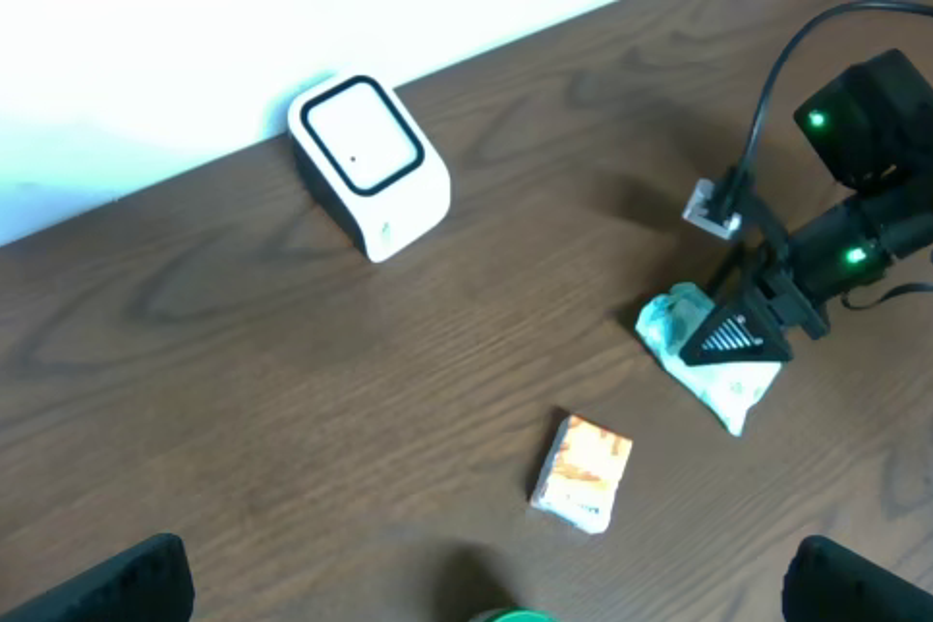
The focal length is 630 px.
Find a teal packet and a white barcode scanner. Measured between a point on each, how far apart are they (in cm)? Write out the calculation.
Teal packet: at (731, 385), depth ≈ 51.5 cm
White barcode scanner: at (369, 163), depth ≈ 48.0 cm
Offset in the image plane ≈ 33.7 cm
Depth offset = 51.5 − 48.0 = 3.5 cm
Straight-line distance = √(offset in the image plane² + depth offset²) = √(33.7² + 3.5²) = 33.9 cm
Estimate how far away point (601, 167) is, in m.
0.605
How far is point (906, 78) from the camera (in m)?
0.392
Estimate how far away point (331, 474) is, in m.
0.458
